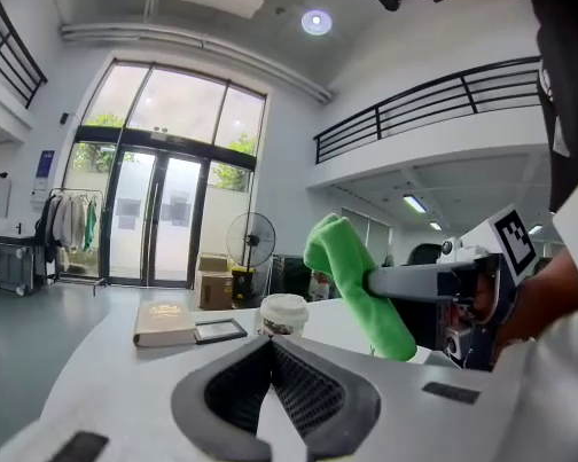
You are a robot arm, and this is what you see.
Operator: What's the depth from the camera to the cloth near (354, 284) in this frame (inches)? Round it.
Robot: ~6 inches.
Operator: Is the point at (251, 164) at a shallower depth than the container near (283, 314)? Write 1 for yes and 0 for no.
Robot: 0
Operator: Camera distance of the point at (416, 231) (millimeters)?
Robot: ~5705 millimeters.
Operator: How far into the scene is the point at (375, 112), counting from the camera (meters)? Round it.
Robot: ~2.71 meters.
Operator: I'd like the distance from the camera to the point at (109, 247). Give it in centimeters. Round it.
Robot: ~198 centimeters.
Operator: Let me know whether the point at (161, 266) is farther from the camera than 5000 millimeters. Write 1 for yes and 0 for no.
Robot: 0
